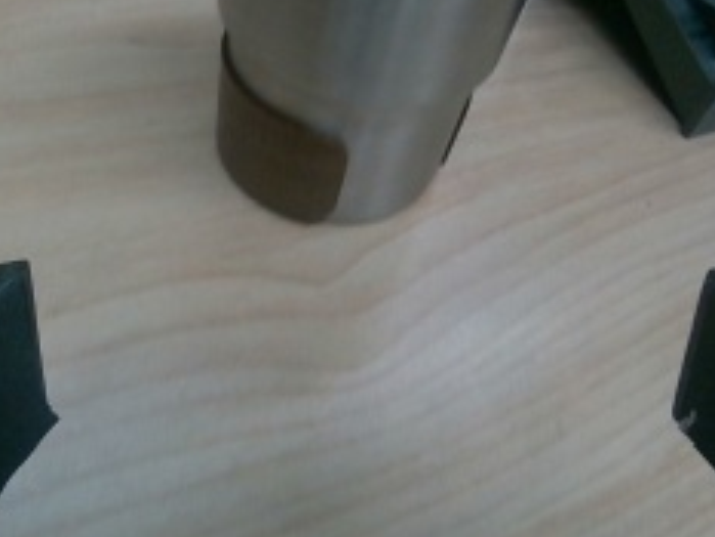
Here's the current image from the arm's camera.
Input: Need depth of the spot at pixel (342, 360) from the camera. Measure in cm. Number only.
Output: 16.3
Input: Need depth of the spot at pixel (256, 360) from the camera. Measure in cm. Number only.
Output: 15.7
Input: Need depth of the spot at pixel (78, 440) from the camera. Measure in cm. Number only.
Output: 13.7
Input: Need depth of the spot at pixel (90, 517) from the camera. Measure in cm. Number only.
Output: 12.9
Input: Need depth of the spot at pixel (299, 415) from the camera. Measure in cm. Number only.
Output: 15.2
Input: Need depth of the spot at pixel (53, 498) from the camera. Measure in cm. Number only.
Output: 12.9
